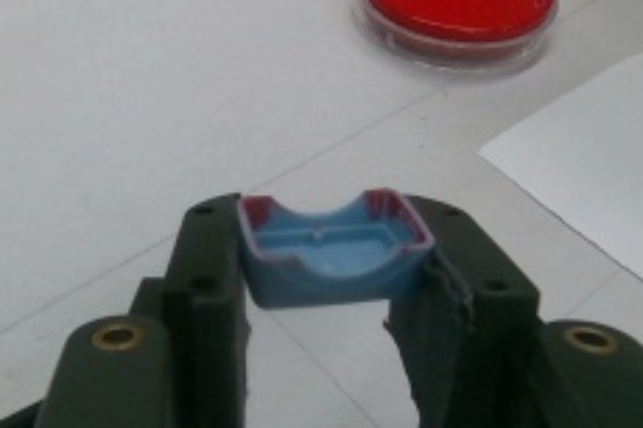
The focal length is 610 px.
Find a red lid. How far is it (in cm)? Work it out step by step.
Pixel: (459, 4)
Edge pixels: (373, 5), (552, 5)
Span in the image = 552 − 373 = 179 px
Real span ≈ 7.0 cm
Depth = focal length × real span ÷ span in the image = 610 × 7.0 ÷ 179 = 23.9 cm
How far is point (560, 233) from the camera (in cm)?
18.5
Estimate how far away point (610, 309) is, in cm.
17.0
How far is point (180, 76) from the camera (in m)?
0.22
